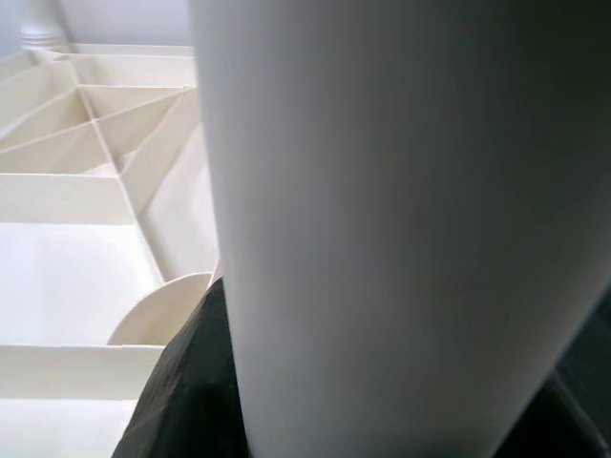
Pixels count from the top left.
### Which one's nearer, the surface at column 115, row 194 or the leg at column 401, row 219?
The leg at column 401, row 219.

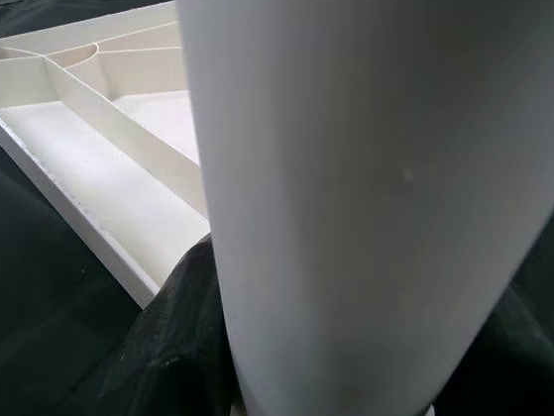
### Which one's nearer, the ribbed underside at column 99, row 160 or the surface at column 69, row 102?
The ribbed underside at column 99, row 160.

